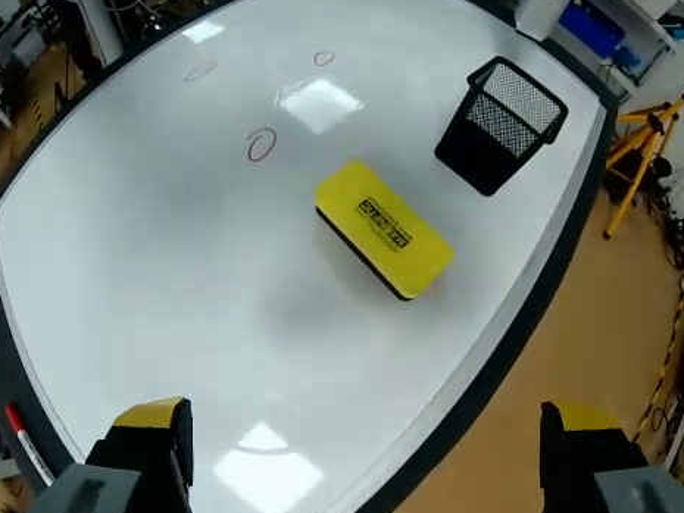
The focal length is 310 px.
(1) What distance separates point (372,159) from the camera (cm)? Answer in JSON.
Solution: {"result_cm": 27.4}
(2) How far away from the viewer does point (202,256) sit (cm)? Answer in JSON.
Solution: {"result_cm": 23.6}
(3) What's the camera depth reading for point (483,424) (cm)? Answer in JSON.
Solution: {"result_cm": 91.5}
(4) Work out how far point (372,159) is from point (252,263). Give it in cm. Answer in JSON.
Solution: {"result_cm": 14.1}
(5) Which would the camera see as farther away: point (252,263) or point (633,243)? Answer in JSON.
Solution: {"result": "point (633,243)"}
